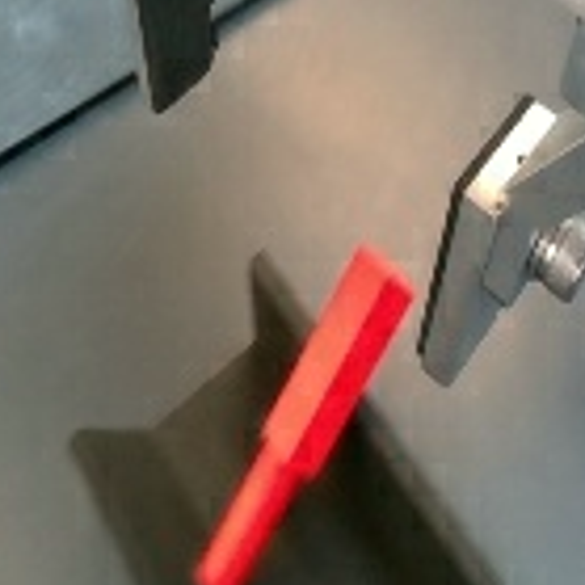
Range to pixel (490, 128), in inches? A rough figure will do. Its depth is about 14 inches.
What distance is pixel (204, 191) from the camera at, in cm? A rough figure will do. I'd say 33 centimeters.
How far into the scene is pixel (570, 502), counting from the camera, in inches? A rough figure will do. 10 inches from the camera.
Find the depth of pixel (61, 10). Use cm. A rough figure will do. 34 centimeters or so.
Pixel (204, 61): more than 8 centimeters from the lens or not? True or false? True.
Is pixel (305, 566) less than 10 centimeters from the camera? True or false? False.
